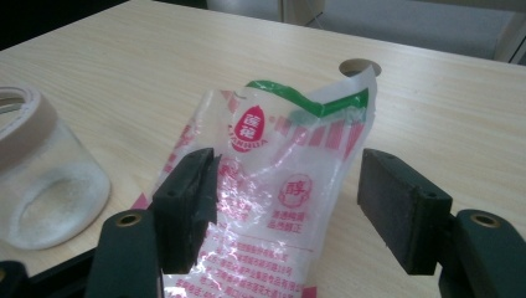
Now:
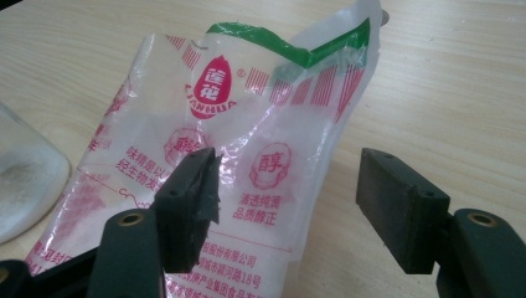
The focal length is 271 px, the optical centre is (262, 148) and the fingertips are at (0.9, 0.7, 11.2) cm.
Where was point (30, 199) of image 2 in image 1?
[78, 209]
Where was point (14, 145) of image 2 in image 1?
[59, 163]
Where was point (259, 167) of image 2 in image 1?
[286, 191]
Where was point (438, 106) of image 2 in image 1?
[420, 148]
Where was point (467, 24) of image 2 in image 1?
[444, 80]
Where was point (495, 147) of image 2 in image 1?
[463, 183]
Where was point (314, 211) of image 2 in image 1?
[330, 226]
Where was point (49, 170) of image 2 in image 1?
[94, 186]
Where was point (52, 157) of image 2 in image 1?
[97, 174]
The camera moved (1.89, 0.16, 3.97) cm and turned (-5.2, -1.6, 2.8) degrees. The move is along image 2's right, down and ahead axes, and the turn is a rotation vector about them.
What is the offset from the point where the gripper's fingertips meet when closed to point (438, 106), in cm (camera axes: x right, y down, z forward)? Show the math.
Match in image 1: (420, 148)
Lens distortion: small
With the camera's turn undone = (420, 148) rotated by (5.2, 1.6, -2.8) degrees = (430, 115)
Parallax in y = 115 - 106 = 9 px, too small to triangulate
Estimated depth ≈ 19.4 cm
Right of the camera ≈ 12.8 cm
Down from the camera ≈ -3.1 cm
From the fingertips = (right, down, depth) - fingertips = (12.8, -3.1, 19.4) - (0.9, 0.7, 11.2) = (11.9, -3.8, 8.2) cm
Between the fingers? no
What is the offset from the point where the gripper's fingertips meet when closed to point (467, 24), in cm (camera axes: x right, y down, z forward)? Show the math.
Match in image 1: (444, 80)
Lens distortion: small
With the camera's turn undone = (444, 80) rotated by (5.2, 1.6, -2.8) degrees = (456, 42)
Parallax in y = 42 - 24 = 18 px
Pixels from centre = 42 - 148 = -106 px
Depth = (focal length × move down - pixels from centre × move ahead) / parallax = (271 × 0.16 - (-106) × 3.97) / 18 = (43.36 - (-420.82)) / 18 = 464.18 / 18 = 25.8 cm
Right of the camera ≈ 19.7 cm
Down from the camera ≈ -12.0 cm
From the fingertips = (right, down, depth) - fingertips = (19.7, -12.0, 25.8) - (0.9, 0.7, 11.2) = (18.8, -12.7, 14.6) cm
Between the fingers? no
